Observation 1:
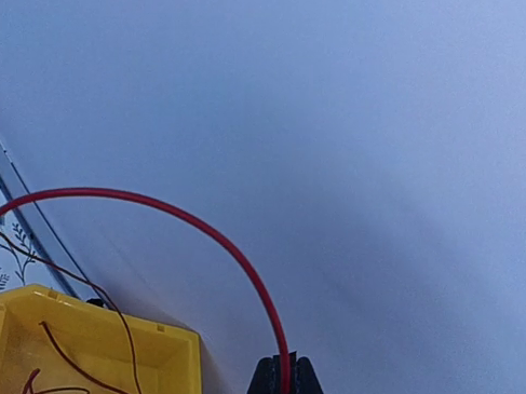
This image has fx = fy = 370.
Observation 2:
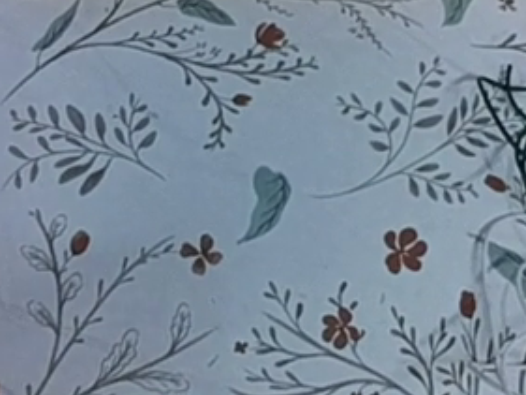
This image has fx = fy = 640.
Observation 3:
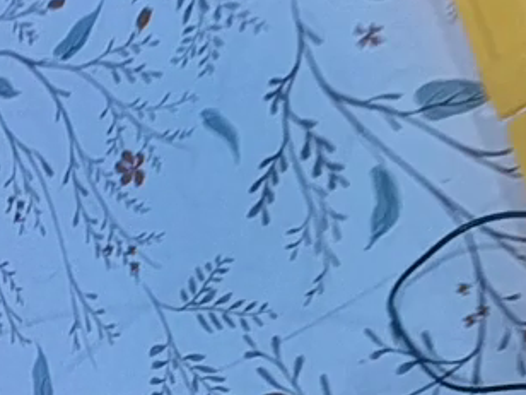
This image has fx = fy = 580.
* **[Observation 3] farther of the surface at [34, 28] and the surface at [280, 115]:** The surface at [34, 28]
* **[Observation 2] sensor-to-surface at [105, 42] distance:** 0.222 m
